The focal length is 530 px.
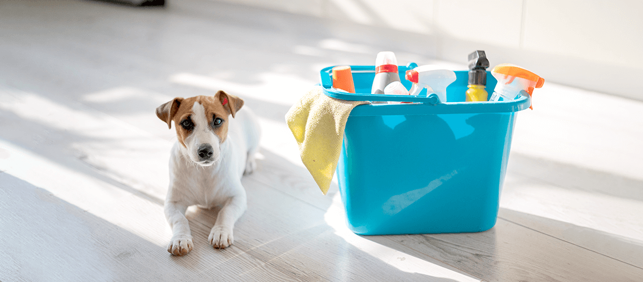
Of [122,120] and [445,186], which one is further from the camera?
[122,120]

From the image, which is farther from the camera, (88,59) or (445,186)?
(88,59)

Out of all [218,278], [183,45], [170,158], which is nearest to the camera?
[218,278]

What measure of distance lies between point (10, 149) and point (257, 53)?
1367 millimetres

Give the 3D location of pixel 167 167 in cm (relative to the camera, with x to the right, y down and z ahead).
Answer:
(-42, 7, 144)

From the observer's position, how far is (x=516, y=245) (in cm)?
107

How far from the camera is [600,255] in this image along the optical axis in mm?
1034

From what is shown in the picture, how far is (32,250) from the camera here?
3.51 feet

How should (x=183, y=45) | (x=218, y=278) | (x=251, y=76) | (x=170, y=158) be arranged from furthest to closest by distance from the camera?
1. (x=183, y=45)
2. (x=251, y=76)
3. (x=170, y=158)
4. (x=218, y=278)

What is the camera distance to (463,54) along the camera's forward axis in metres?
2.42

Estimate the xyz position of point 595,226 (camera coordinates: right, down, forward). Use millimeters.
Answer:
(585, 182, 1135)

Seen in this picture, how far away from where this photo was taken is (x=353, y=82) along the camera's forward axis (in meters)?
1.16

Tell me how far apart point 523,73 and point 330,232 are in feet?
1.65

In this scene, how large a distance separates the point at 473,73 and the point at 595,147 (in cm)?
68

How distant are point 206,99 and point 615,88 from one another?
1.62m

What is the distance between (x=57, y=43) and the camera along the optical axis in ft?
9.52

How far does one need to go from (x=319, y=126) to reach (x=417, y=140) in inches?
7.3

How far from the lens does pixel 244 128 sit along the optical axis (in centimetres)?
139

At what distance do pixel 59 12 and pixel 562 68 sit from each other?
3.39 meters

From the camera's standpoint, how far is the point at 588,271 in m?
0.99

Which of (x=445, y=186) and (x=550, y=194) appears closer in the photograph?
(x=445, y=186)

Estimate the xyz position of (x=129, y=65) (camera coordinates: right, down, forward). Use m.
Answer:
(-0.89, -0.35, 2.47)

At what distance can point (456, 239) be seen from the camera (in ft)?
3.58
